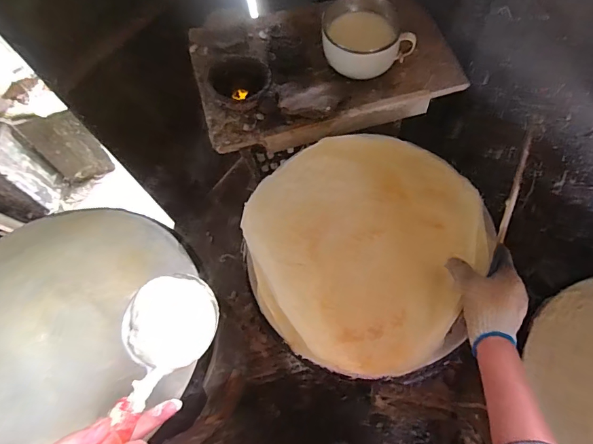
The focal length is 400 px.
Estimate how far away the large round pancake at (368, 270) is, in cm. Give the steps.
Edge pixels: (245, 250), (494, 250)
Actual size: about 37.9 cm
Apparent size = 494 - 245 = 249 px
Depth = focal length * actual size / apparent size = 400 * 37.9 / 249 = 60.9 cm
